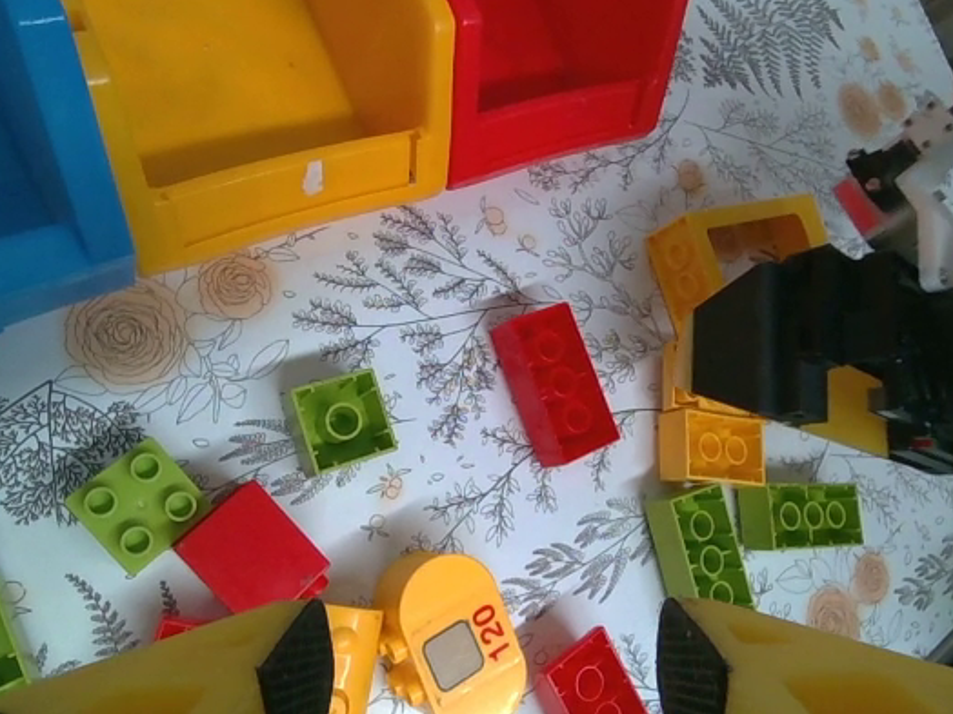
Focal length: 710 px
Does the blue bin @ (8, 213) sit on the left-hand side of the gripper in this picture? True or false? true
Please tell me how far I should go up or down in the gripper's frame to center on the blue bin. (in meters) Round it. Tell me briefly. It's 0.02 m up.
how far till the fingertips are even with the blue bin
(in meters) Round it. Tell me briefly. 0.17 m forward.
